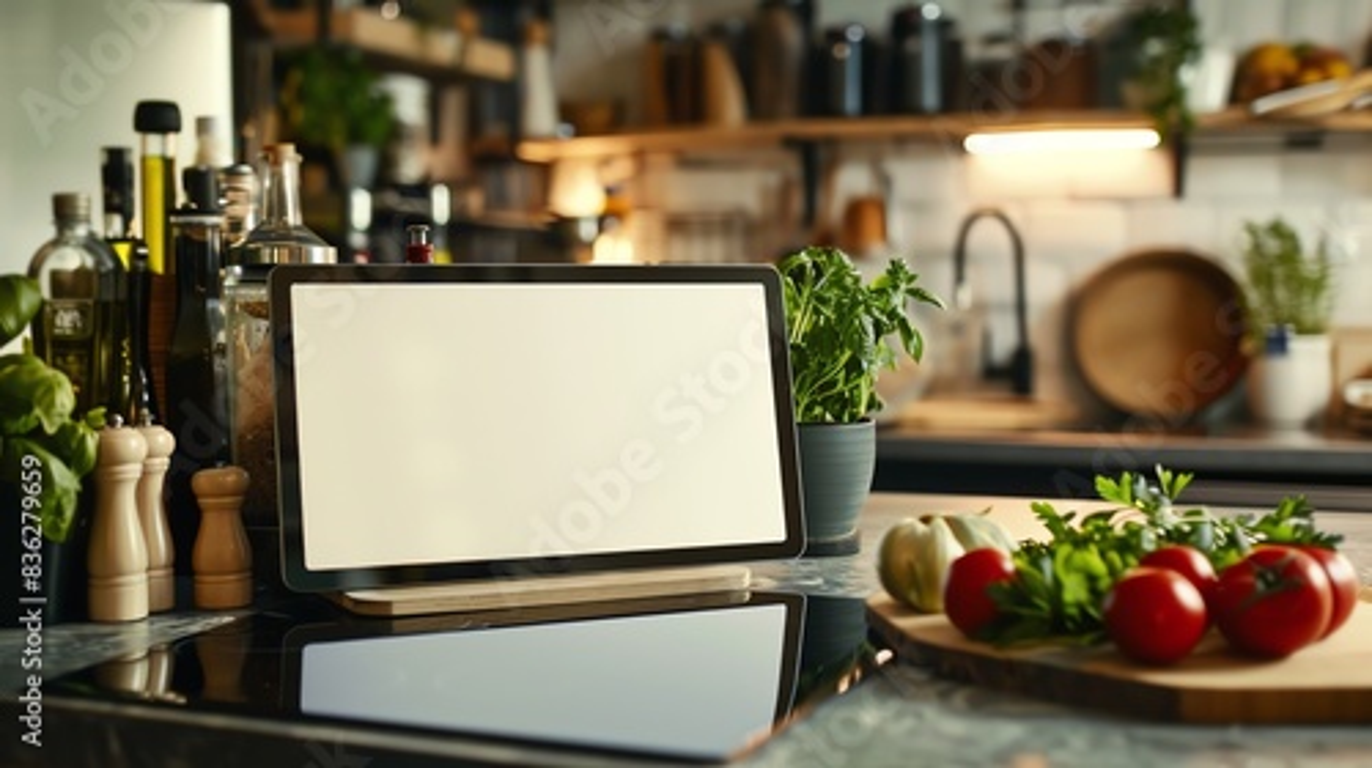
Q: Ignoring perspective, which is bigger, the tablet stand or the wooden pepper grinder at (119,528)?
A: the tablet stand
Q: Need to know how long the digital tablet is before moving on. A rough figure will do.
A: 1ft
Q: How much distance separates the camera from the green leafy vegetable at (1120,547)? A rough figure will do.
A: 4ft
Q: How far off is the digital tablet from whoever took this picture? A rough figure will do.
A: 4ft
